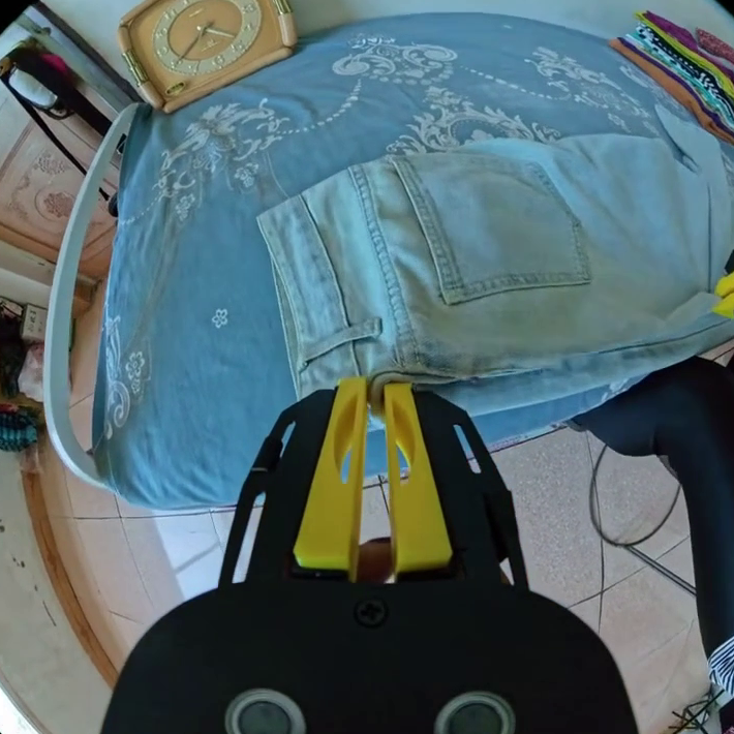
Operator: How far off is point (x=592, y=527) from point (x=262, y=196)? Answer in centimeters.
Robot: 110.9 centimeters.
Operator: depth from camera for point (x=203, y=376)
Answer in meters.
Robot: 0.290 meters.
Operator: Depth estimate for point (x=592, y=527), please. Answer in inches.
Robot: 24.6 inches.
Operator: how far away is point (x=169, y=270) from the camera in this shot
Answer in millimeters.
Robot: 331 millimeters.
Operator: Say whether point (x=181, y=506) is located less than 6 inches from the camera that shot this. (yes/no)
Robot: No.
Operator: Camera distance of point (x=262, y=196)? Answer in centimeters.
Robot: 32.7 centimeters.
